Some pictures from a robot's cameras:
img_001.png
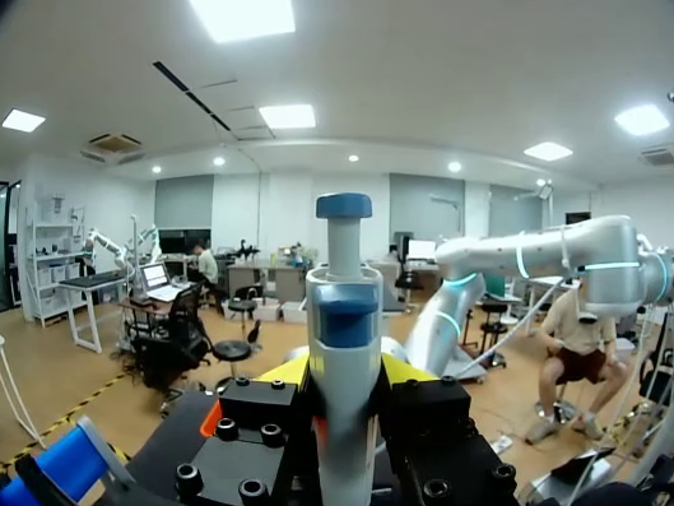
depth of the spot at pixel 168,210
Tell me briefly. The spot at pixel 168,210 is at a depth of 522cm.
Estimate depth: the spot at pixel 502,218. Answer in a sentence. The spot at pixel 502,218 lies at roughly 531cm from the camera.
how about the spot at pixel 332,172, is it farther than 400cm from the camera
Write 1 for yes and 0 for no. 1
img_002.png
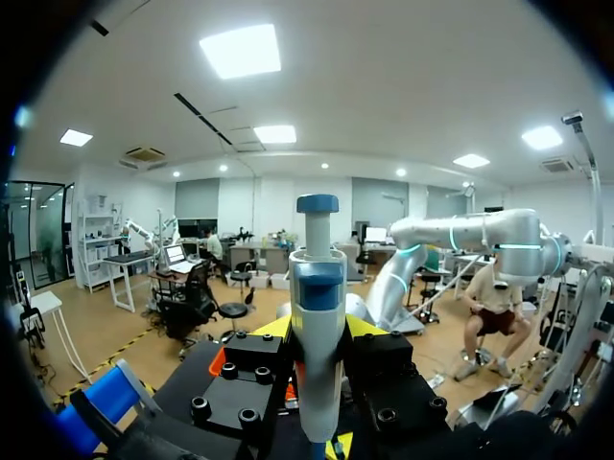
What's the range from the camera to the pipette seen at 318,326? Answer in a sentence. The distance from the camera to the pipette seen at 318,326 is 11cm.
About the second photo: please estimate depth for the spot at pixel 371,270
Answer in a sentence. The range from the camera to the spot at pixel 371,270 is 501cm.
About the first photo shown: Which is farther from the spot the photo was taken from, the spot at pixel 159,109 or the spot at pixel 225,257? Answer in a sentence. As for the spot at pixel 159,109 and the spot at pixel 225,257, the farther away is the spot at pixel 225,257.
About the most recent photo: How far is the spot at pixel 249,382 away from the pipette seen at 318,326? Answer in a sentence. As the crow flies, the spot at pixel 249,382 to the pipette seen at 318,326 is 5cm.
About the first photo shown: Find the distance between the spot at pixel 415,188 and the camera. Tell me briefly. The spot at pixel 415,188 sits 537cm from the camera.
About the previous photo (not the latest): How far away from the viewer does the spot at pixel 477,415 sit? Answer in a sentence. As far as I can tell, the spot at pixel 477,415 is 151cm from the camera.
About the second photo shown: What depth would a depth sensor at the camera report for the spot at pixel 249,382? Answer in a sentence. The distance between the lens and the spot at pixel 249,382 is 8cm.
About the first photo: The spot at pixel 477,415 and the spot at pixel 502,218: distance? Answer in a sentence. The distance from the spot at pixel 477,415 to the spot at pixel 502,218 is 509cm.
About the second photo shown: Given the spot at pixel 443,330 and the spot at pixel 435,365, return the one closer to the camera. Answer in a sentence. Of the spot at pixel 443,330 and the spot at pixel 435,365, the one in front from the camera's view is the spot at pixel 435,365.
